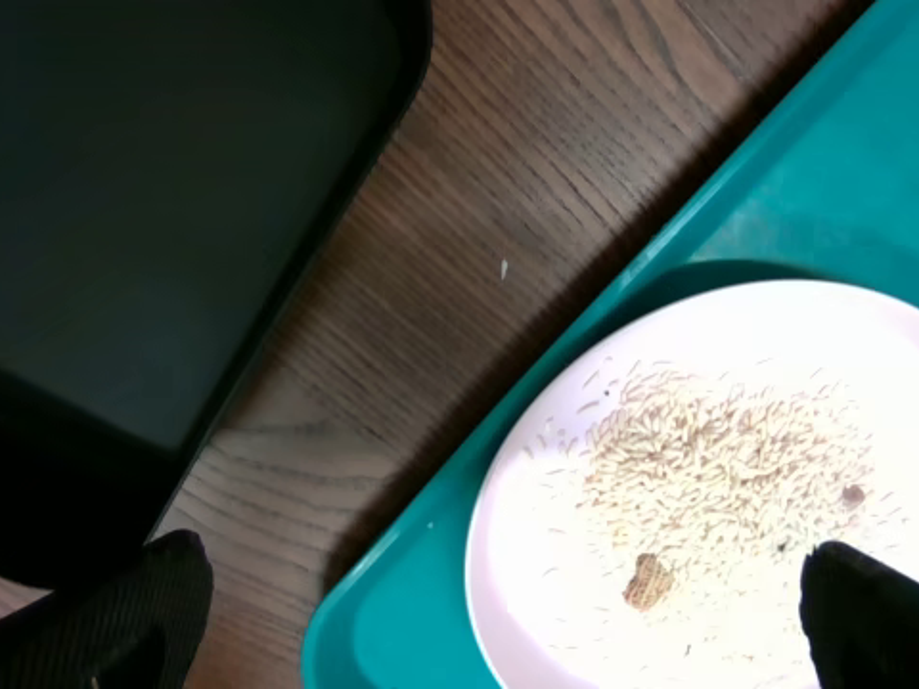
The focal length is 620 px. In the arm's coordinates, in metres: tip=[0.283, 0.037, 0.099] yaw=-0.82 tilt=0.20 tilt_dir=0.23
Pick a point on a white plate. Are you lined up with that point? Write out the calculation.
White plate: pixel (795, 322)
Going straight down, the gripper lands at: (473, 356)
Gap right in the image ≈ 0.099 m
Gap up in the image ≈ 0.013 m
Image right, in the arm's axes = (cos(yaw), sin(yaw)) = (cos(-0.82), sin(-0.82)) = (0.682, -0.731)
Image up, in the arm's axes = (-sin(yaw), cos(yaw)) = (0.731, 0.682)
Move = gap right * image right + gap up * image up = 0.099 * (0.682, -0.731) + 0.013 * (0.731, 0.682) = (0.077, -0.064) m
Goal = tip + move = (0.283, 0.037) + (0.077, -0.064) = (0.360, -0.027) m
Distance to move = sqrt(0.077^2 + (-0.064)^2) = 0.100 m
Lined up (within 0.02 m)? 0.100 >= 0.02, so no
